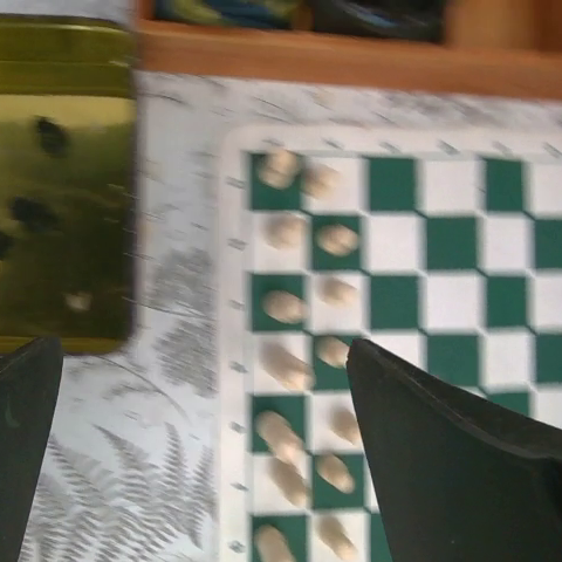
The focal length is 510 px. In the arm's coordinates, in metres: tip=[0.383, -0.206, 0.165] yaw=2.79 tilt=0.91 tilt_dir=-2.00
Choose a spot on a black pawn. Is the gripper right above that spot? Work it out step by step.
Black pawn: pixel (34, 216)
Spot straight below the gripper: (185, 326)
Error right in the image ≈ -0.090 m
Error up in the image ≈ 0.065 m
Image right, in the arm's axes = (cos(yaw), sin(yaw)) = (cos(2.79), sin(2.79)) = (-0.939, 0.344)
Image up, in the arm's axes = (-sin(yaw), cos(yaw)) = (-0.344, -0.939)
Move = error right × image right + error up × image up = -0.090 × (-0.939, 0.344) + 0.065 × (-0.344, -0.939) = (0.062, -0.092) m
Target = tip + move = (0.383, -0.206) + (0.062, -0.092) = (0.445, -0.298) m
Distance to move = √(0.062² + (-0.092)²) = 0.111 m
Lined up (within 0.02 m)? 0.111 ≥ 0.02, so no
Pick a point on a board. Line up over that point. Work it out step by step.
Board: pixel (475, 211)
Spot straight below the gripper: (185, 326)
Error right in the image ≈ 0.184 m
Error up in the image ≈ 0.074 m
Image right, in the arm's axes = (cos(yaw), sin(yaw)) = (cos(2.79), sin(2.79)) = (-0.939, 0.344)
Image up, in the arm's axes = (-sin(yaw), cos(yaw)) = (-0.344, -0.939)
Move = error right × image right + error up × image up = 0.184 × (-0.939, 0.344) + 0.074 × (-0.344, -0.939) = (-0.198, -0.006) m
Target = tip + move = (0.383, -0.206) + (-0.198, -0.006) = (0.185, -0.212) m
Distance to move = √((-0.198)² + (-0.006)²) = 0.198 m
Lined up before moving (within 0.02 m)? 0.198 ≥ 0.02, so no
